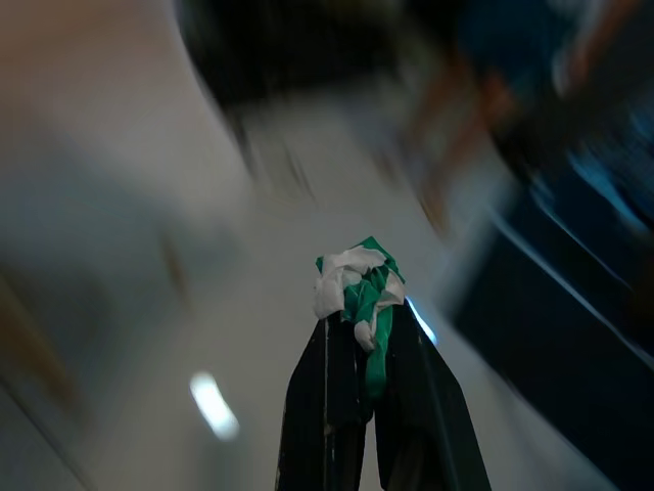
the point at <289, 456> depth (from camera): 6.5 centimetres
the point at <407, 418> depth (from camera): 6.9 centimetres
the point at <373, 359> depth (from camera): 7.4 centimetres
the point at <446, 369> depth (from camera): 7.8 centimetres
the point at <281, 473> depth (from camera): 6.5 centimetres
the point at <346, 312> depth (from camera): 8.4 centimetres
